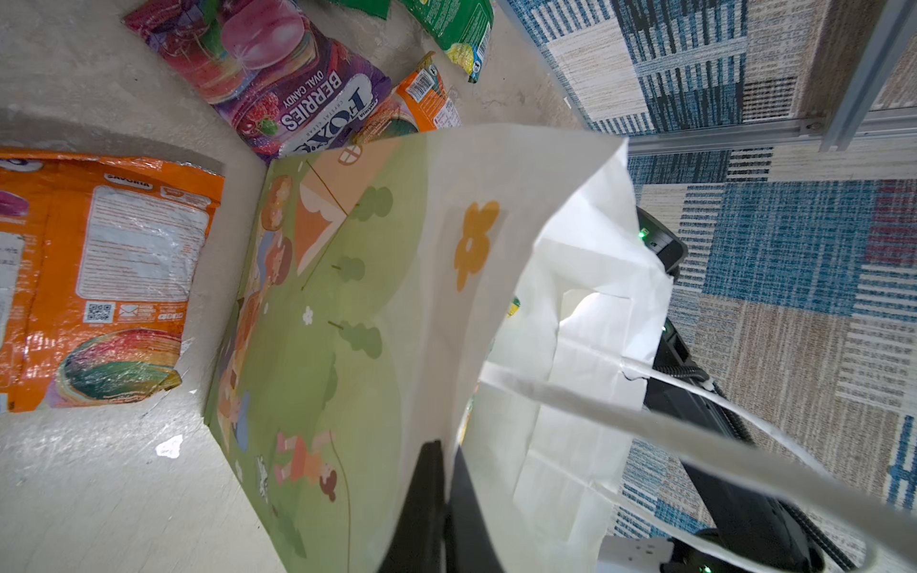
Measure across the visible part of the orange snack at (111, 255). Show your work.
True size ≈ 14.2 cm
Edge pixels: (111, 157), (111, 402)
Apparent size = 402 − 157 = 245 px
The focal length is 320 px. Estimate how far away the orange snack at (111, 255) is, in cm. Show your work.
Distance from the camera = focal length × true size / apparent size = 320 × 14.2 / 245 = 18.5 cm
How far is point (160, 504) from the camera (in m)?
0.252
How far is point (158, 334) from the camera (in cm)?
21.2
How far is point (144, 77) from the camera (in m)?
0.209
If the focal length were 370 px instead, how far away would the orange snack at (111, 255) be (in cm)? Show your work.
Distance from the camera = focal length × true size / apparent size = 370 × 14.2 / 245 = 21.4 cm
